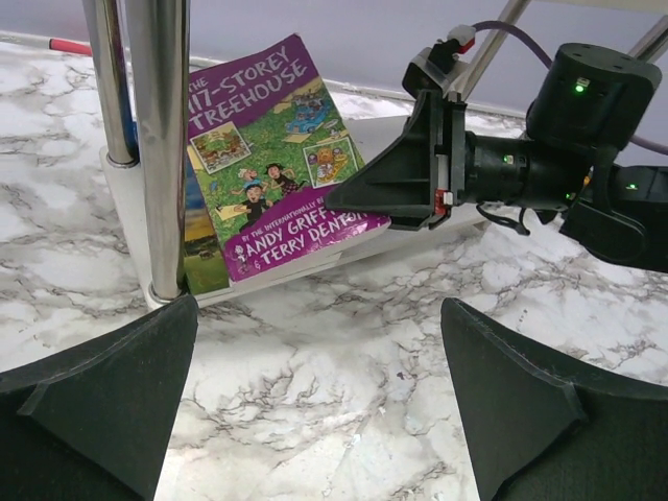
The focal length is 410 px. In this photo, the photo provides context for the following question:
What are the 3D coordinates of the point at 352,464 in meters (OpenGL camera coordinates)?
(0.014, -0.197, -0.383)

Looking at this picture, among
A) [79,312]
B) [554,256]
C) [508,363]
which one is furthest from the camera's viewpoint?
[554,256]

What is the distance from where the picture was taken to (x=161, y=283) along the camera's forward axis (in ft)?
1.065

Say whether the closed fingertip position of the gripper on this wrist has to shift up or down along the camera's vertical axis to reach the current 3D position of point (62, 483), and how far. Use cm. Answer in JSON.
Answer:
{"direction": "down", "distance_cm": 2.4}

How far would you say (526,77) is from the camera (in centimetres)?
82.2

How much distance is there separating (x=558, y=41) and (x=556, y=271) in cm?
45.7

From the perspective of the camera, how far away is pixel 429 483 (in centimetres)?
39.5

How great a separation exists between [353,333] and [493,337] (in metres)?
0.363

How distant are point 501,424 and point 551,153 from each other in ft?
0.946

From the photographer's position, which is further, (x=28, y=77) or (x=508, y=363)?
(x=28, y=77)

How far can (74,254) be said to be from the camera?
0.410m

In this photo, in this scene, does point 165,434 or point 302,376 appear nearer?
point 165,434

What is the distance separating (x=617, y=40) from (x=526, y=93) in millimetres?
176

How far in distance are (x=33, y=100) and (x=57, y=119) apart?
42 millimetres

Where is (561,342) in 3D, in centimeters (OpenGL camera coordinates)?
(30.2, -11.8, -54.9)

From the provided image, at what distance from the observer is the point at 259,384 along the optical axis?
39.7cm

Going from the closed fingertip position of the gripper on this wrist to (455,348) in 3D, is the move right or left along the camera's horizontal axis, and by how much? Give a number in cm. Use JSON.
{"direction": "right", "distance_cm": 4.5}

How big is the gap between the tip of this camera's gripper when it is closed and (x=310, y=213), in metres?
0.178

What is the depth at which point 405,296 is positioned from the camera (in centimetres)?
51.1

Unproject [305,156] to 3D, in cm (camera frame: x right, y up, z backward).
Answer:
(-2.6, 8.1, -33.4)

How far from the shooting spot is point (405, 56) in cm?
73.1

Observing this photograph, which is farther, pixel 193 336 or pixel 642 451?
pixel 193 336

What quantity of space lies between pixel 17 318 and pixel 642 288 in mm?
857

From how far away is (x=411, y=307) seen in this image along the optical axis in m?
0.504

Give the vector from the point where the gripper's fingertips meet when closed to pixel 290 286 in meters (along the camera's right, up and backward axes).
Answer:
(-0.047, -0.016, -0.318)

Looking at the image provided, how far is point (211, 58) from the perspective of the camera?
0.658 metres

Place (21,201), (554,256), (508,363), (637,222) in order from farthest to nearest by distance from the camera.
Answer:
(554,256) → (21,201) → (637,222) → (508,363)
